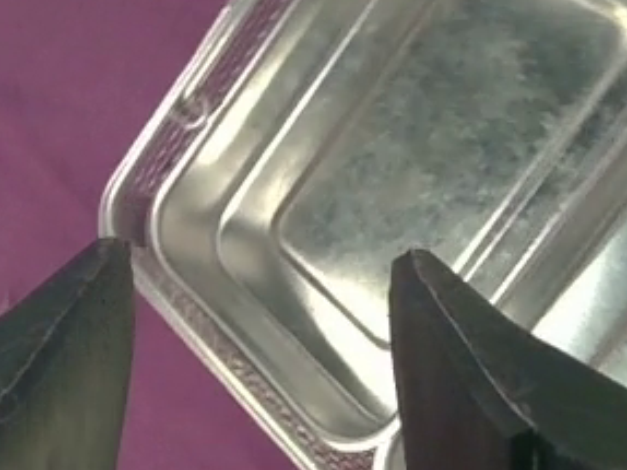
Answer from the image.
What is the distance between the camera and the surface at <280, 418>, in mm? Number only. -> 370
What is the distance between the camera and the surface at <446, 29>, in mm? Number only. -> 422
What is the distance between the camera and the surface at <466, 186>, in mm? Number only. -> 406
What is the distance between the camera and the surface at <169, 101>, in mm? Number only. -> 413
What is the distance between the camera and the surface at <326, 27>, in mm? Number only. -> 433
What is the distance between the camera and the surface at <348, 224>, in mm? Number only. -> 432
